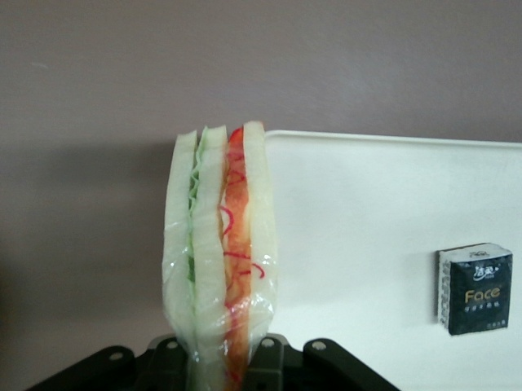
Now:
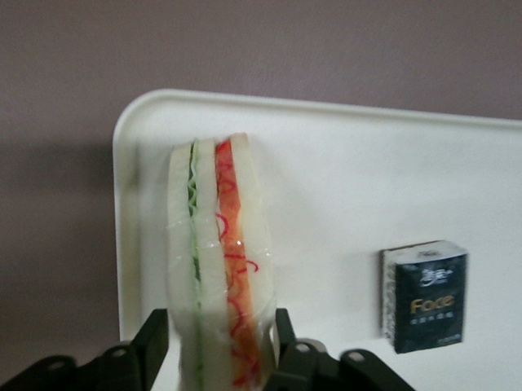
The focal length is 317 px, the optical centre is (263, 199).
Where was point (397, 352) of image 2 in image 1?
[451, 334]
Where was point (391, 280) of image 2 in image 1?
[446, 275]
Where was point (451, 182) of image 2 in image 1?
[496, 194]
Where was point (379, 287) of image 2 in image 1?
[435, 281]
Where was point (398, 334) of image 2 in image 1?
[452, 319]
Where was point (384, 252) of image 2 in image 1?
[440, 252]
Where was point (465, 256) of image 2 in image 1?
[509, 256]
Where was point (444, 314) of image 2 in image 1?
[493, 304]
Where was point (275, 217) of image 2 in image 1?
[351, 225]
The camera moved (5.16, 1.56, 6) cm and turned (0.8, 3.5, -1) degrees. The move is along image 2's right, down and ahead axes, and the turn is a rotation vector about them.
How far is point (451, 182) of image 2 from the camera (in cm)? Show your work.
In image 1: (496, 194)
Lens distortion: small
With the camera's turn undone = (496, 194) rotated by (-0.8, -3.5, 1) degrees = (467, 202)
Parallax in y = 202 − 182 = 20 px
Pixels from centre = 202 − 199 = 3 px
Depth = (focal length × move down − pixels from centre × move ahead) ÷ parallax = (317 × 1.56 − 3 × 6) ÷ 20 = (494.52 − 18) ÷ 20 = 476.52 ÷ 20 = 23.8 cm
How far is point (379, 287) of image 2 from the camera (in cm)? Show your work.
In image 1: (435, 281)
Lens distortion: small
With the camera's turn undone = (435, 281) rotated by (-0.8, -3.5, 1) degrees = (410, 286)
Parallax in x = 410 − 379 = 31 px
Pixels from centre = 410 − 263 = 147 px
Depth = (focal length × move right − pixels from centre × move ahead) ÷ parallax = (317 × 5.16 − 147 × 6) ÷ 31 = (1635.72 − 882) ÷ 31 = 753.72 ÷ 31 = 24.3 cm
